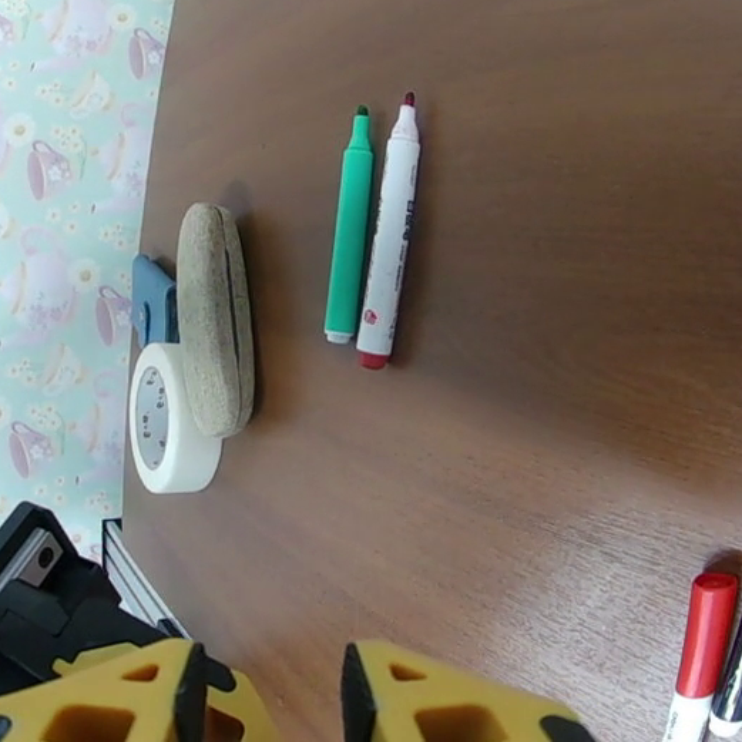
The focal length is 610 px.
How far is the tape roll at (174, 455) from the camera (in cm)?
45.8
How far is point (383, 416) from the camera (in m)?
0.287
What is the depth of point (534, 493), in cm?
21.0
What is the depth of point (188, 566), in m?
0.490
